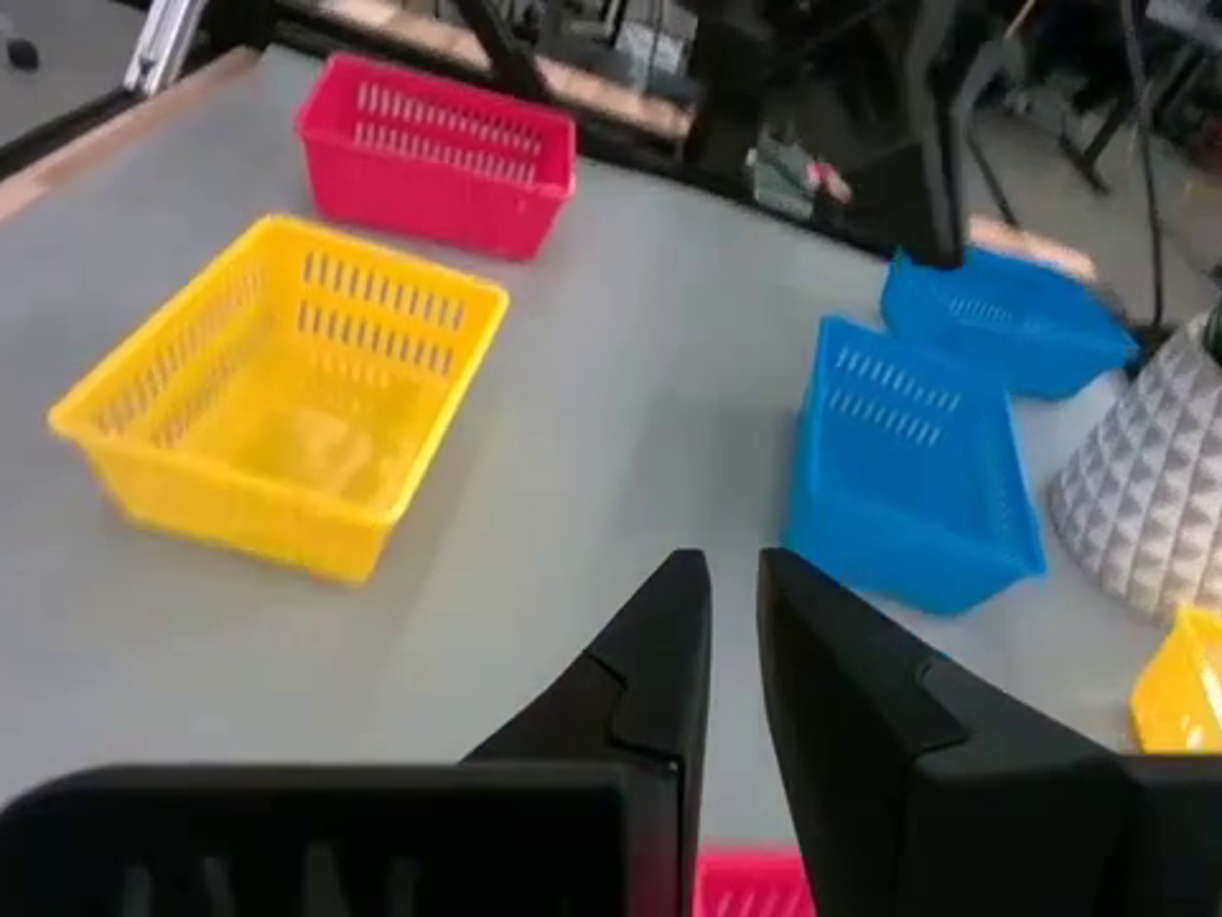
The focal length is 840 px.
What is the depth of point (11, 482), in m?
0.296
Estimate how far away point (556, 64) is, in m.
0.699
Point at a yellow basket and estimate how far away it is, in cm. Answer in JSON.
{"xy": [255, 419], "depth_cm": 35.0}
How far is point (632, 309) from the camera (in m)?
0.497
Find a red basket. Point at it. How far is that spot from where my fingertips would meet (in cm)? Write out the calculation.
Where the fingertips would meet: at (750, 596), depth ≈ 10.9 cm
Red basket: at (454, 141), depth ≈ 53.9 cm
Ahead = object depth - fingertip depth = 53.9 - 10.9 = 43.0 cm
Right of the fingertips ≈ -15.1 cm
Down from the fingertips ≈ -22.2 cm
Total distance = sqrt(ahead^2 + right^2 + down^2) = sqrt(43.0^2 + (-15.1)^2 + (-22.2)^2) = 50.7 cm
